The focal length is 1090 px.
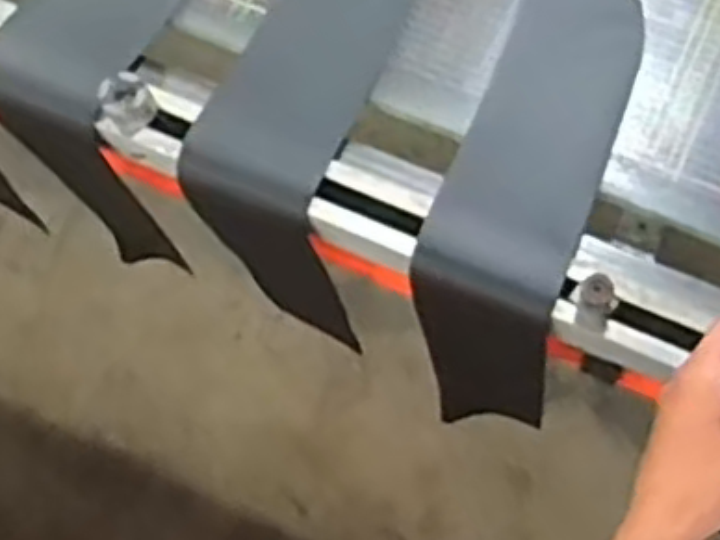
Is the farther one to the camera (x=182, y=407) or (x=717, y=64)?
(x=182, y=407)

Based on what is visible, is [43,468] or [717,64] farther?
[43,468]

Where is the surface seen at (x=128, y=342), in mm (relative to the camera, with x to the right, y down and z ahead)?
(-336, 106, 1637)

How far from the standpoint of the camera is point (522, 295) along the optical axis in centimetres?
82.3

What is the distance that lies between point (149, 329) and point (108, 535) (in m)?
0.310

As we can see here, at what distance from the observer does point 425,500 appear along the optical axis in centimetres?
153.2

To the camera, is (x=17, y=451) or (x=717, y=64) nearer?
(x=717, y=64)

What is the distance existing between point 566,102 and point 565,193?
0.263 ft

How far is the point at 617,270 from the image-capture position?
2.722 ft

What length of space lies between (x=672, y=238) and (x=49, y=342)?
1.062 meters

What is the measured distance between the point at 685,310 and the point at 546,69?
23.2 cm

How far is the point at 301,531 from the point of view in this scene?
1.561 metres

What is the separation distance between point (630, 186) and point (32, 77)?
1.617ft

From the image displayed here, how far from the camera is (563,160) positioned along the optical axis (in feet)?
2.836

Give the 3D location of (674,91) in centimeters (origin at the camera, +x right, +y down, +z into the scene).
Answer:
(26.0, -14.8, 88.1)

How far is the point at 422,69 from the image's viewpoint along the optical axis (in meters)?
0.899

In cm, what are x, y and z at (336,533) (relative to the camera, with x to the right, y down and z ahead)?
(-3.1, 37.3, 154.8)

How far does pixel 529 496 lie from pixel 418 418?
19.3 cm

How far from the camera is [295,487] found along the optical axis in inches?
61.85

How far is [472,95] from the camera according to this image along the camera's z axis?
2.879ft

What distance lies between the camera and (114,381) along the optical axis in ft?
5.384

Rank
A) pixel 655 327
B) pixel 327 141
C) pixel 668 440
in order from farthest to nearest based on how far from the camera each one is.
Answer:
pixel 327 141 → pixel 655 327 → pixel 668 440

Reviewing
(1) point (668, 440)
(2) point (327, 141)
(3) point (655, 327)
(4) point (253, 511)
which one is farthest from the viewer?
(4) point (253, 511)
